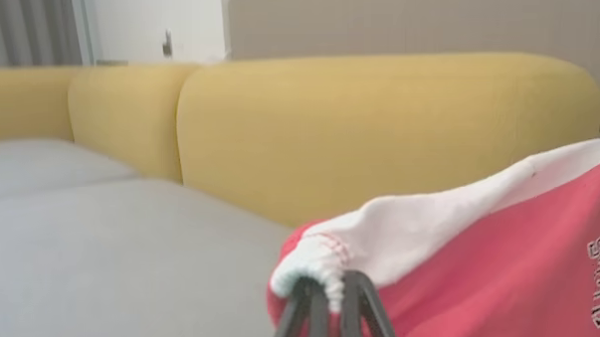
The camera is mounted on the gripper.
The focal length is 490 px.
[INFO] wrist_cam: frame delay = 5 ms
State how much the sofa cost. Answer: Can't tell from the photo
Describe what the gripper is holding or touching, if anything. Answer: The gripper is holding a piece of red and white fabric.
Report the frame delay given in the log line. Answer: The frame delay is 5 ms.
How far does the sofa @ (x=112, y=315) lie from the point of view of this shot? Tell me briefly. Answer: The depth of the sofa @ (x=112, y=315) is 62.7 cm.
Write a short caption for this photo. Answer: Gripper with fabric by a sofa
